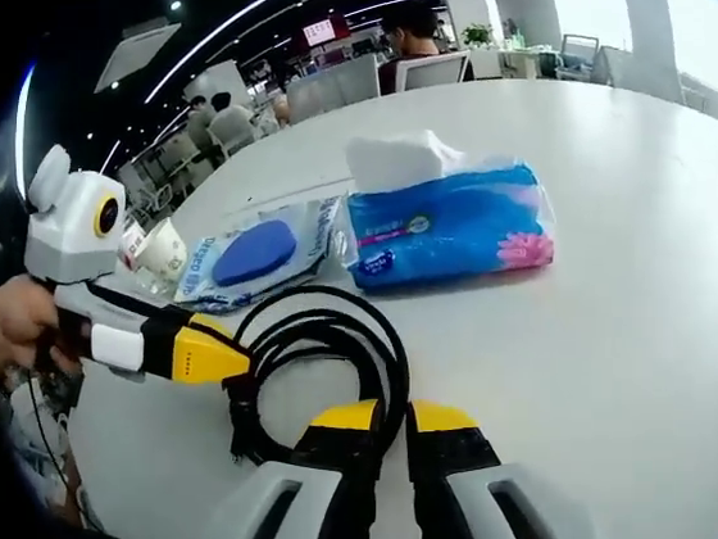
* **real distance point (x=277, y=440) to point (x=246, y=298):** 13.2 cm.
* **closest between point (x=205, y=220) and point (x=301, y=139):** Point (x=205, y=220).
* **direct distance point (x=205, y=220)–point (x=301, y=139):** 32.5 cm.
* **point (x=616, y=193) to point (x=209, y=123) straight line:** 355.4 cm.
* **point (x=209, y=123) rearward offset from point (x=246, y=298):** 231.1 cm.
* **point (x=480, y=108) camera range:** 41.4 cm.
* **depth of point (x=277, y=440):** 13.7 cm.
